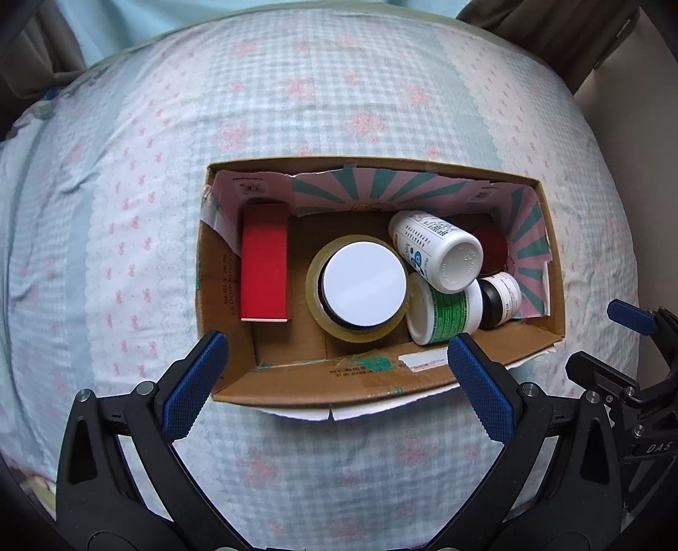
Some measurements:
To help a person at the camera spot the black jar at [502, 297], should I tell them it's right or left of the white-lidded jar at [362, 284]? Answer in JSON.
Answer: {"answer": "right"}
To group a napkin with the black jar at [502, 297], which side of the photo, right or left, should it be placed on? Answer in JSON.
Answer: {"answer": "right"}
